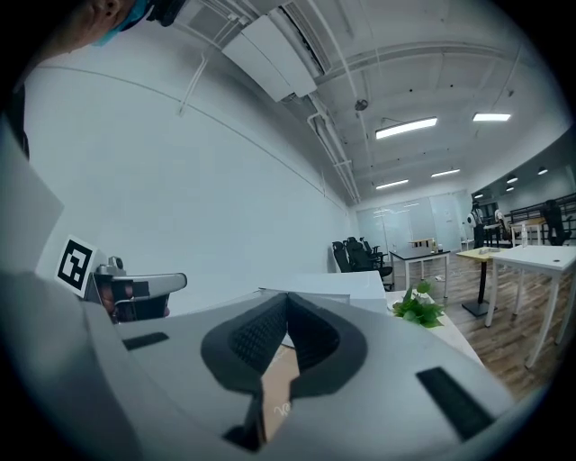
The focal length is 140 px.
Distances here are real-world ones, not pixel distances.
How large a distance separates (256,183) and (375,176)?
218.71 inches

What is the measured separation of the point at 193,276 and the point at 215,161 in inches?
28.36

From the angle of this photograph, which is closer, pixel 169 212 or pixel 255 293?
pixel 255 293

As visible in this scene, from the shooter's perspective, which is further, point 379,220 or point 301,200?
point 379,220

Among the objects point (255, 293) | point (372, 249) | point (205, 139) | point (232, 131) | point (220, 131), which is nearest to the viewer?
point (255, 293)

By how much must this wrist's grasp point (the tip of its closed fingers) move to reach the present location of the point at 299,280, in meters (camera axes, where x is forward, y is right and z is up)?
(0.474, 0.054, -0.178)

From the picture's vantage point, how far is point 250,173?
105.9 cm

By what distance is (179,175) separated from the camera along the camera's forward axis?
0.587 m

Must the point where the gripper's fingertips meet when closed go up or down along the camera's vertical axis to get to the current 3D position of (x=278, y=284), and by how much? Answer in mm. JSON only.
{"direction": "down", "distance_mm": 184}

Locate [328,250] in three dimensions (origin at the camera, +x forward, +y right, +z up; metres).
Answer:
(2.348, 0.701, -0.399)

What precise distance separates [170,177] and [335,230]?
2.972 meters

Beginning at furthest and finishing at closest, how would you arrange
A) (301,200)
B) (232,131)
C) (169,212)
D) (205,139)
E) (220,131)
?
(301,200)
(232,131)
(220,131)
(205,139)
(169,212)

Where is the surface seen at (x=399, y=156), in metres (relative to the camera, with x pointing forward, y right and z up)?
(3.602, 3.816, 2.495)

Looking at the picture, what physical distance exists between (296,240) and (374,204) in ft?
16.797

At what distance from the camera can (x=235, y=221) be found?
0.871 metres

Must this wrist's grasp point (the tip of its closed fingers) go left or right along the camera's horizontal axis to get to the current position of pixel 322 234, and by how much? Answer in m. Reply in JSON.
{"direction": "right", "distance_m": 0.573}

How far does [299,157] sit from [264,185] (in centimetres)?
118.9

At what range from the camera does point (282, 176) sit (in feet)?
4.801

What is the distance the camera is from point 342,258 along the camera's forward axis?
88.63 inches

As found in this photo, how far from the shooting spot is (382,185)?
4545 mm

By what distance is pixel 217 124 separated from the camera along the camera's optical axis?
0.809m

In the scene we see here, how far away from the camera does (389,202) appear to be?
4692mm

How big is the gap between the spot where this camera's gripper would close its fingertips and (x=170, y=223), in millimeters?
708

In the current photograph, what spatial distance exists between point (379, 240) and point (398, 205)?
1.603 meters

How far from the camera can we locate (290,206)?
149.9 cm

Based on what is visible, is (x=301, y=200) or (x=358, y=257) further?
(x=358, y=257)

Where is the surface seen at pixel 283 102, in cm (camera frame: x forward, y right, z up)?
(145.6, -7.6, 171.8)
